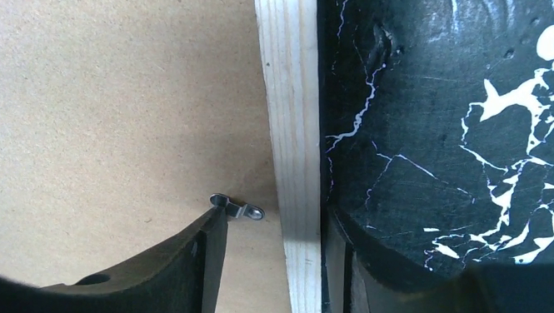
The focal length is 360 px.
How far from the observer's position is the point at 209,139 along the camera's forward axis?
0.439 feet

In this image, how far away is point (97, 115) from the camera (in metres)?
0.136

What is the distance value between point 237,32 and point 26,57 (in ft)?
0.250

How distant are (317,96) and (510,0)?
0.056 m

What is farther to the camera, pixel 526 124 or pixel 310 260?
pixel 310 260

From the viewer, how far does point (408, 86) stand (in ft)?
0.370

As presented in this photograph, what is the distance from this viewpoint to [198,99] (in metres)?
0.124

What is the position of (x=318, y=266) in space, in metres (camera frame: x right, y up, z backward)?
(0.018, -0.047, -0.152)

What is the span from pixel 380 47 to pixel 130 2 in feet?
0.244

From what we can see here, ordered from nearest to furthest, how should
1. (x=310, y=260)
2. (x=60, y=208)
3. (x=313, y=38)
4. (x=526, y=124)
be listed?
(x=313, y=38)
(x=526, y=124)
(x=310, y=260)
(x=60, y=208)

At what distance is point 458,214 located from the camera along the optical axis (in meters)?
0.142

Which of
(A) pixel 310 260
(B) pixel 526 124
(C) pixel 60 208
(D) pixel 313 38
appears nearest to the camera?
(D) pixel 313 38

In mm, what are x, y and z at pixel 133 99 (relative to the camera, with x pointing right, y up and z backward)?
(-50, 20, -129)

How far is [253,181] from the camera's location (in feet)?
0.468

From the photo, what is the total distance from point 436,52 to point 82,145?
0.135 m

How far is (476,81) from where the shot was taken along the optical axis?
0.108 metres

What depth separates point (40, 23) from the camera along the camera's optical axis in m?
0.118

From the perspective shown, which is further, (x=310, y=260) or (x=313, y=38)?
(x=310, y=260)

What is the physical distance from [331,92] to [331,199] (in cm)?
4.9

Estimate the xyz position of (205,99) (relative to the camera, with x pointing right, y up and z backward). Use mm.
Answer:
(-24, 19, -124)

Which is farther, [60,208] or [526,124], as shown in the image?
[60,208]

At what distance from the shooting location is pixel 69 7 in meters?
0.113

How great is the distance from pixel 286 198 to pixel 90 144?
0.082m
